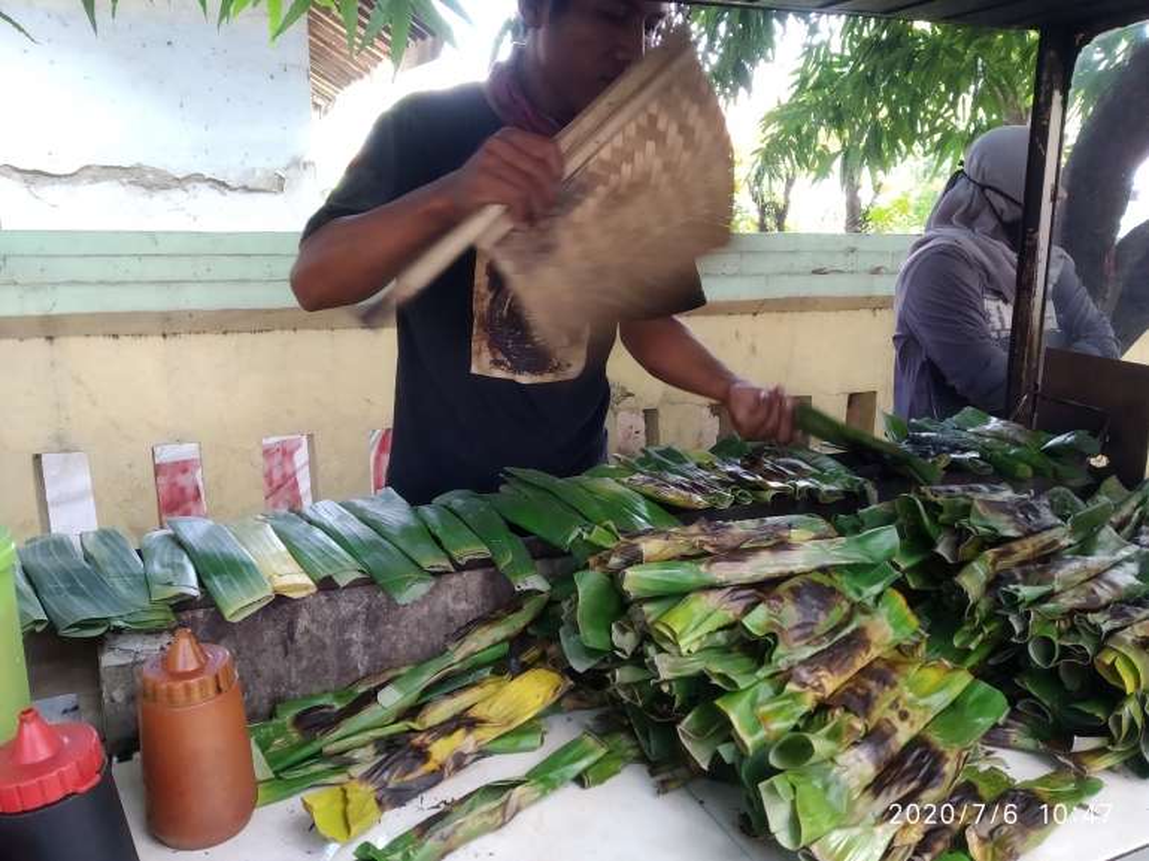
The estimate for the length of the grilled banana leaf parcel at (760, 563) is 23.9 cm.
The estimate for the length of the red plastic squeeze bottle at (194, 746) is 16.2 cm.
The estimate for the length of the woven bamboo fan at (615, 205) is 36.4 cm.
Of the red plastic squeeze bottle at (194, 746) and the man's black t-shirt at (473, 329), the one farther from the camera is the man's black t-shirt.
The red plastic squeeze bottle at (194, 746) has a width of 7.9 cm.
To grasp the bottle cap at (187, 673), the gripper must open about 6.9 cm.
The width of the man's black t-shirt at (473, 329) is 47.1 cm.
